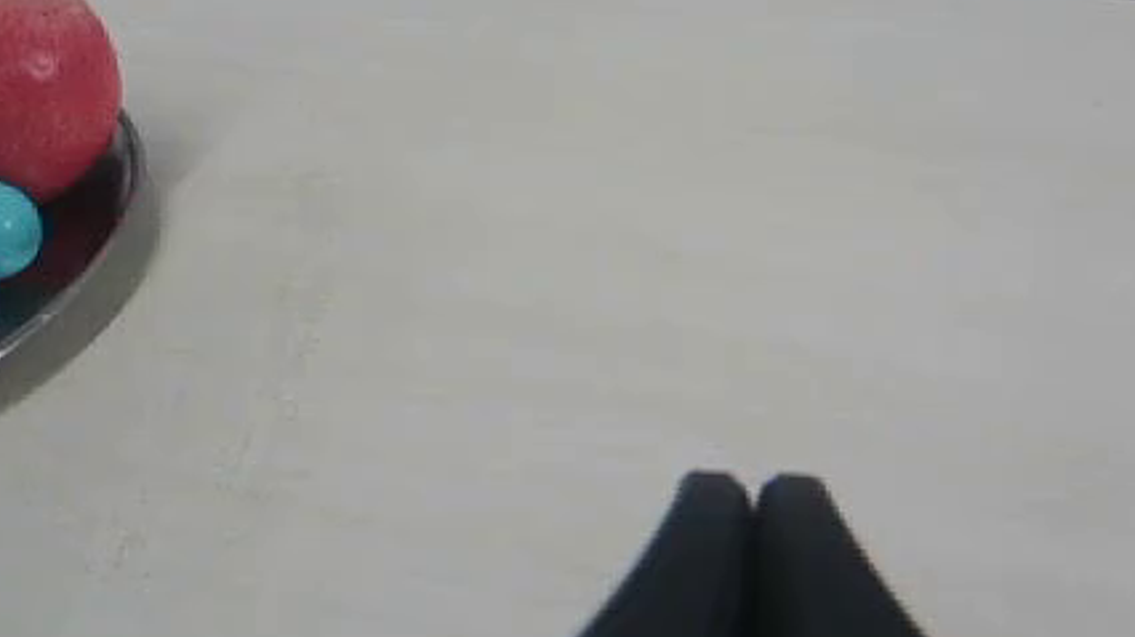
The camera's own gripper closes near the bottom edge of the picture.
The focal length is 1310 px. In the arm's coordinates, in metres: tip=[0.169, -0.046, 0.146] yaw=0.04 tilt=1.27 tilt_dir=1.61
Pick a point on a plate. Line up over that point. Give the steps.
Plate: pixel (30, 321)
Where the gripper would land: below the picture
Offset right in the picture ~ -0.191 m
Offset up in the picture ~ 0.209 m
Picture right, in the arm's axes = (cos(yaw), sin(yaw)) = (cos(0.04), sin(0.04)) = (0.999, 0.040)
Picture up, in the arm's axes = (-sin(yaw), cos(yaw)) = (-0.040, 0.999)
Move = offset right * picture right + offset up * picture up = -0.191 * (0.999, 0.040) + 0.209 * (-0.040, 0.999) = (-0.199, 0.201) m
Goal = tip + move = (0.169, -0.046) + (-0.199, 0.201) = (-0.030, 0.155) m
Distance to move = sqrt((-0.199)**2 + 0.201**2) = 0.283 m
Lined up to begin with (within 0.02 m)? 0.283 >= 0.02, so no
